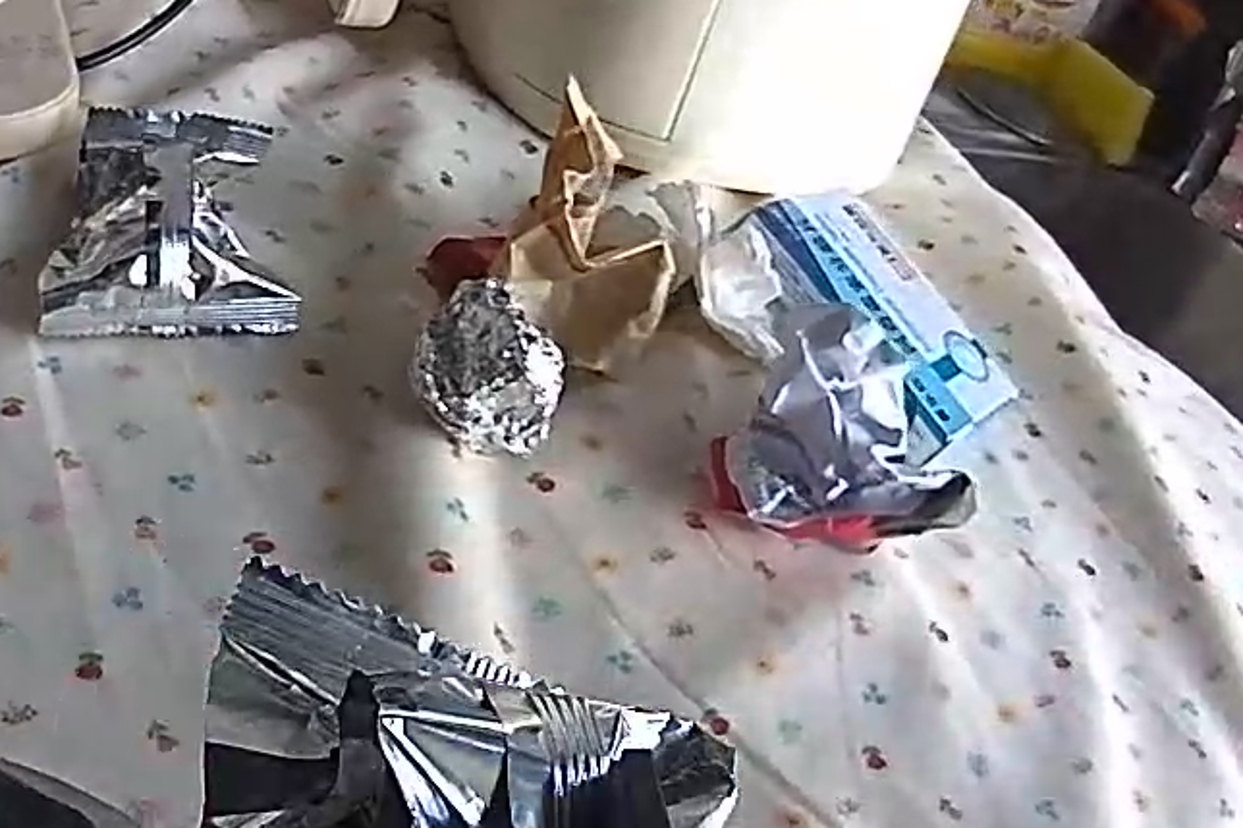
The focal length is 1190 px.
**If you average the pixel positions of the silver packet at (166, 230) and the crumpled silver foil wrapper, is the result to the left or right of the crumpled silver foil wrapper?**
left

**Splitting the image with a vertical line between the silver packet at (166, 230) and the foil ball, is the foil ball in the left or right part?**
right

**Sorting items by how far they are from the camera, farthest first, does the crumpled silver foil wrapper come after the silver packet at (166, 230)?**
yes

